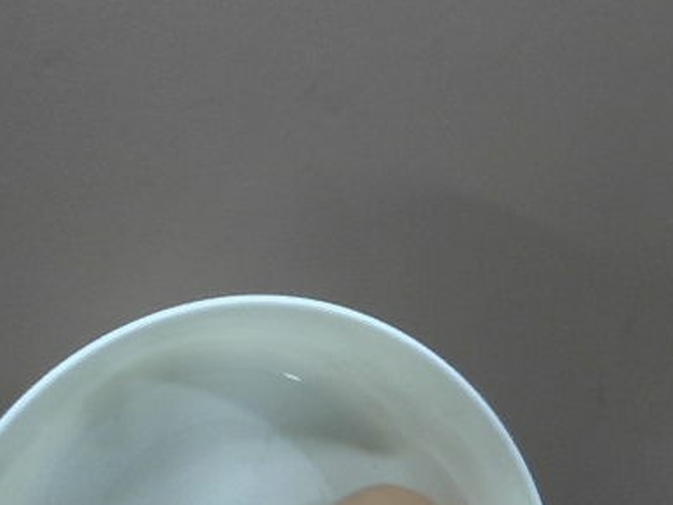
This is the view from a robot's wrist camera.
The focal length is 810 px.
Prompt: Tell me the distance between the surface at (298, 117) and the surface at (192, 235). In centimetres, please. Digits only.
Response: 3.9

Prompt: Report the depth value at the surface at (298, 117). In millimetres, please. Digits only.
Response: 196

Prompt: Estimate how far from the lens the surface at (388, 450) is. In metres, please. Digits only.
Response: 0.184

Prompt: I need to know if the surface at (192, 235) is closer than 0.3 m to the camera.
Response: yes

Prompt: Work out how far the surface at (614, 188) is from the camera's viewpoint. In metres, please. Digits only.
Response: 0.220

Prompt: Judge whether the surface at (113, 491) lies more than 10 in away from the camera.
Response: no

